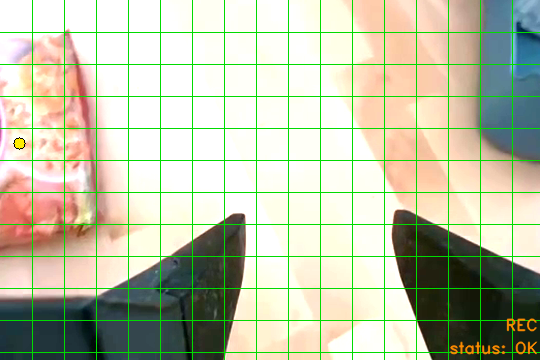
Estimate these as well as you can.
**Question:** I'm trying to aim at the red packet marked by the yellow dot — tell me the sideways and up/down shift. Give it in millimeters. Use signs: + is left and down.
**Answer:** (+153, -9)

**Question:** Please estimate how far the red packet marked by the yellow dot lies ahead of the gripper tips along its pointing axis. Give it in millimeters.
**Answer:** 76

